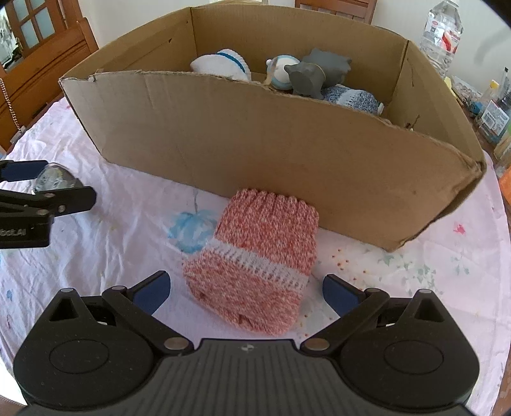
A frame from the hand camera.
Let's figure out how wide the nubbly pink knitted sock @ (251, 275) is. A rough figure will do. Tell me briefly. About 61mm, judging by the image.
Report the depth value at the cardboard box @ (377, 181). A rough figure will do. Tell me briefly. Roughly 104mm.
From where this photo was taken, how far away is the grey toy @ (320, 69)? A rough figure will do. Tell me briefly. Close to 199mm.
